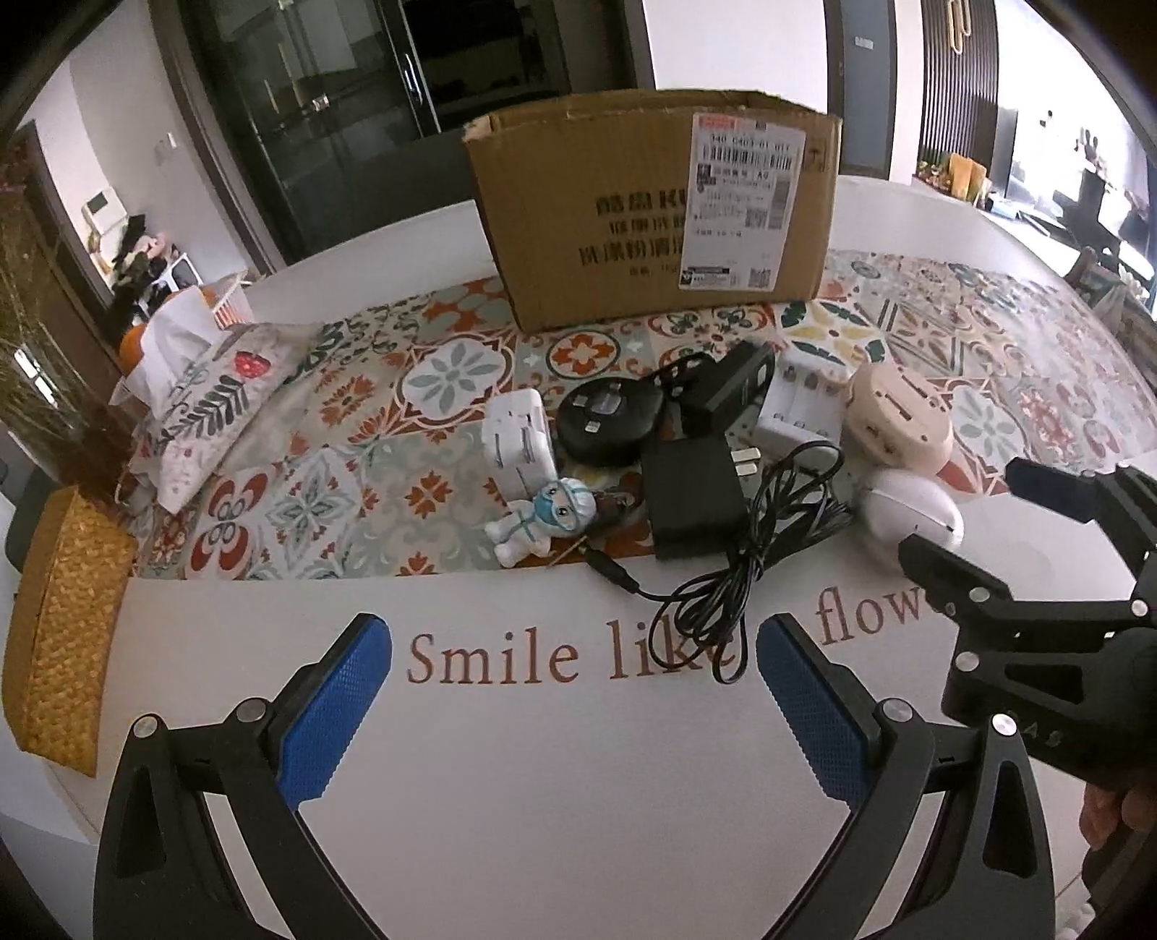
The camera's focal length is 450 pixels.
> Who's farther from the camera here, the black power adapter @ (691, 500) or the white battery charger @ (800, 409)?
The white battery charger is farther.
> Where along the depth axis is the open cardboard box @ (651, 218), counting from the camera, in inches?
Roughly 9.3 inches.
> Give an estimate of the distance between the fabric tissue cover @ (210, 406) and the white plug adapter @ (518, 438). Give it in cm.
It comes to 30.8 centimeters.
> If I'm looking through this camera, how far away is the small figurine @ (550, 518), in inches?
It's about 7.8 inches away.
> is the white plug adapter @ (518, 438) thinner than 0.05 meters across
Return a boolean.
True
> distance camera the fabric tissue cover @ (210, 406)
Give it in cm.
Roughly 28.7 centimeters from the viewpoint.
